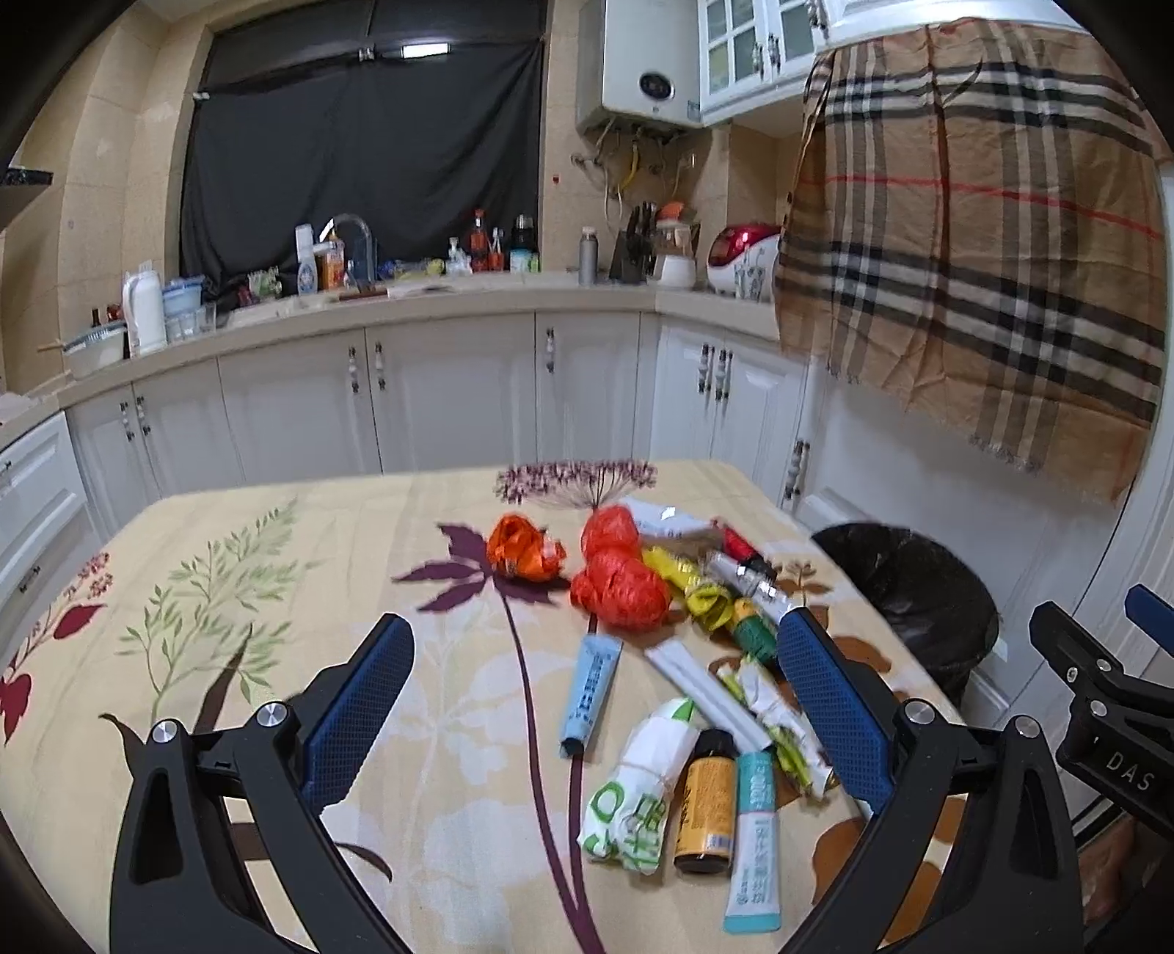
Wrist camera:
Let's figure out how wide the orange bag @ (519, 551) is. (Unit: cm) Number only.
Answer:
3.9
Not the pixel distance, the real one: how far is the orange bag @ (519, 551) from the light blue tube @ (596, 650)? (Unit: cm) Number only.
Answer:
9.1
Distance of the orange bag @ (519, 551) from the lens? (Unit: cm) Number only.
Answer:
30.5
